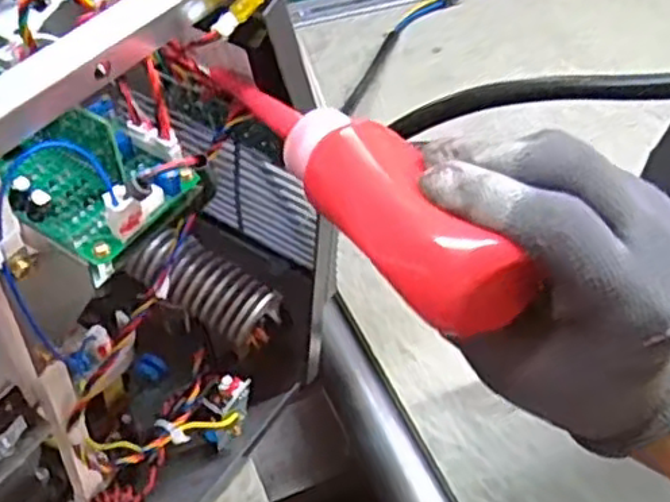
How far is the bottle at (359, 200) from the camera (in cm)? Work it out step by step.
Opposite edges: (224, 70), (489, 332)
True size: about 13.5 cm
Apparent size = sqrt((489 - 224)^2 + (332 - 70)^2) = 373 px
Focal length: about 770 px
Depth = focal length * true size / apparent size = 770 * 13.5 / 373 = 27.9 cm
